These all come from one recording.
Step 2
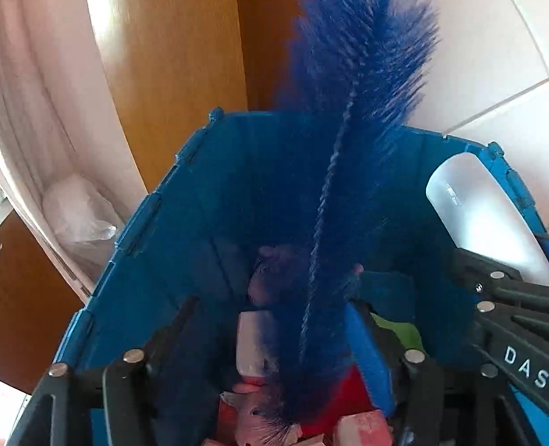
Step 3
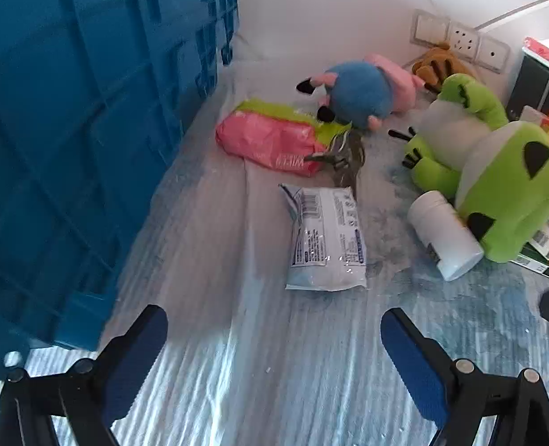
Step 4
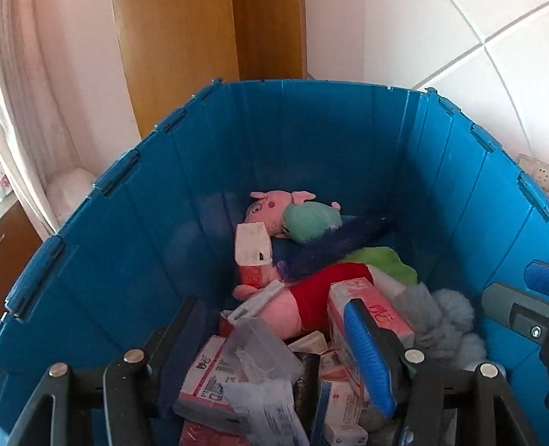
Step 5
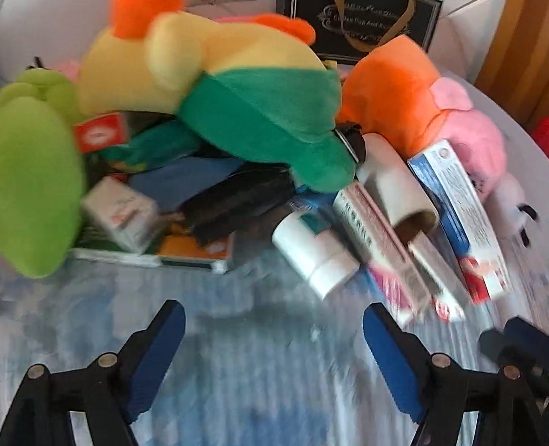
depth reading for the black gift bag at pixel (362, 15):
32.7 cm
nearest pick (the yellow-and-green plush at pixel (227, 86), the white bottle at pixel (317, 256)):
the yellow-and-green plush
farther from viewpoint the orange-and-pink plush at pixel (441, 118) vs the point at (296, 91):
the orange-and-pink plush at pixel (441, 118)
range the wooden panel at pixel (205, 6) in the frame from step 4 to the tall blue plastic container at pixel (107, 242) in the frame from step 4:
47.4 cm
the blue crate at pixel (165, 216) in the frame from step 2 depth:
23.8 cm
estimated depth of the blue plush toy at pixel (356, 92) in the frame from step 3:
30.7 cm
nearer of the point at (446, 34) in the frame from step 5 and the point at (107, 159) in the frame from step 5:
the point at (107, 159) in the frame from step 5
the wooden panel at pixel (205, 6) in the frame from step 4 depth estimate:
38.8 cm
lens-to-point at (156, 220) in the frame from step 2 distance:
22.5 cm
